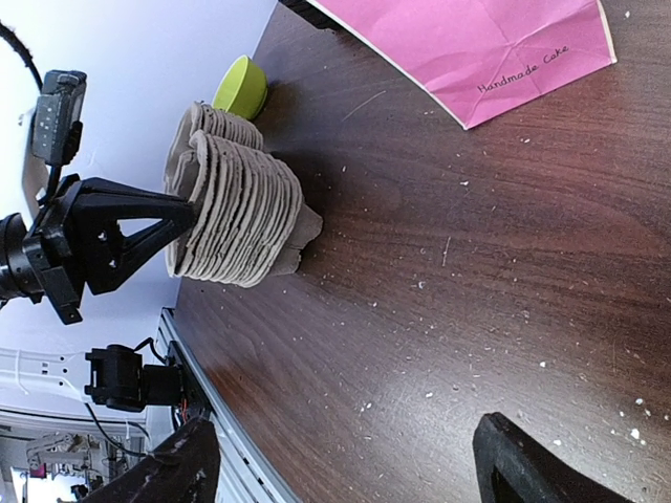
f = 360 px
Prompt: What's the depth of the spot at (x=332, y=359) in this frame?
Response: roughly 26.6 centimeters

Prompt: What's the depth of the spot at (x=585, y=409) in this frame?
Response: roughly 13.0 centimeters

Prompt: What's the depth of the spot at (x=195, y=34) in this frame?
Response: roughly 55.4 centimeters

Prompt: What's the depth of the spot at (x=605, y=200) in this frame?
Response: roughly 14.3 centimeters

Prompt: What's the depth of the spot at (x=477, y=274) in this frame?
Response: roughly 19.3 centimeters

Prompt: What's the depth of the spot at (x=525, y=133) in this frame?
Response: roughly 18.4 centimeters

